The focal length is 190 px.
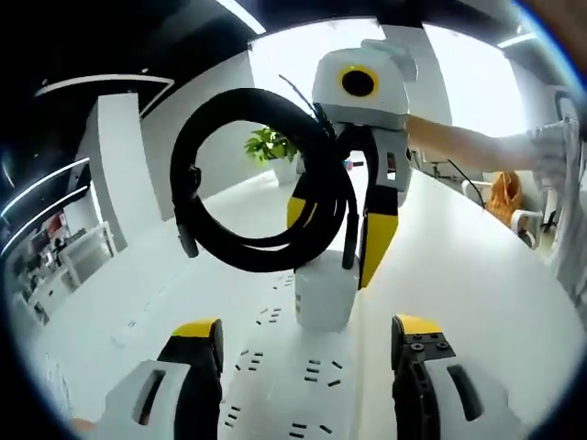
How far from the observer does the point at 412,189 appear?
1.616 ft

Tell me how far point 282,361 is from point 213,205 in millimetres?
815

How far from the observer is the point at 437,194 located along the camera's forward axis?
0.416 metres

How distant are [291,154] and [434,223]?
0.638m

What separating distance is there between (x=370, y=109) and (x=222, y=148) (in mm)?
2392

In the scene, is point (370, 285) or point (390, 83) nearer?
point (390, 83)

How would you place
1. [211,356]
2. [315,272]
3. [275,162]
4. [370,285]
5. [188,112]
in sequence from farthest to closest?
[188,112] > [275,162] > [370,285] > [315,272] > [211,356]

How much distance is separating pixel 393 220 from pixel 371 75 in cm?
10.8

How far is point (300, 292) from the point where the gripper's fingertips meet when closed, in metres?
0.023

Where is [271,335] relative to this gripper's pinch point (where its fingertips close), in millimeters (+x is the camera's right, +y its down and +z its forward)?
(-21, 28, 4)

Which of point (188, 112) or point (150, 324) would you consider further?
point (188, 112)

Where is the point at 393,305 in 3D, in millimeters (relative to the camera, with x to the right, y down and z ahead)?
(88, 73, 164)

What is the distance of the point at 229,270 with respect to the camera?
28.1cm

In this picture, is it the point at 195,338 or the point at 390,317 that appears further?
the point at 390,317

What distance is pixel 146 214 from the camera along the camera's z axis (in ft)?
5.937

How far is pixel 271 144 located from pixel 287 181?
187mm

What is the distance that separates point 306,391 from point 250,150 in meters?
0.974

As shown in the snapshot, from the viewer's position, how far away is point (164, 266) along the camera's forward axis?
1.094ft

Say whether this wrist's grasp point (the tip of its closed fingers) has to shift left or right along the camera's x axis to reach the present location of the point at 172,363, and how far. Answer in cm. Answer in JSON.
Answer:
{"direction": "left", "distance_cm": 5.0}

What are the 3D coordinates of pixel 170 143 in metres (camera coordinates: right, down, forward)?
(-1.814, -1.198, 2.018)

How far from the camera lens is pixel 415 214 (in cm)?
33.9

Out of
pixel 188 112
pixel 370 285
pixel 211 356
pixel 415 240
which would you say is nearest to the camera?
pixel 211 356

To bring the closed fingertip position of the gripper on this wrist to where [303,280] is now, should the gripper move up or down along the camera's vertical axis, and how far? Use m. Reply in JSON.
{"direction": "up", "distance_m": 0.024}

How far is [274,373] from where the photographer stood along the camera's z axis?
97mm

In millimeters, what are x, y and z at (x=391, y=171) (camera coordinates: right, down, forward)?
(65, -43, 126)

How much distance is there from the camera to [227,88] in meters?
1.777

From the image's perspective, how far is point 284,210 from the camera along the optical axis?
1.675ft
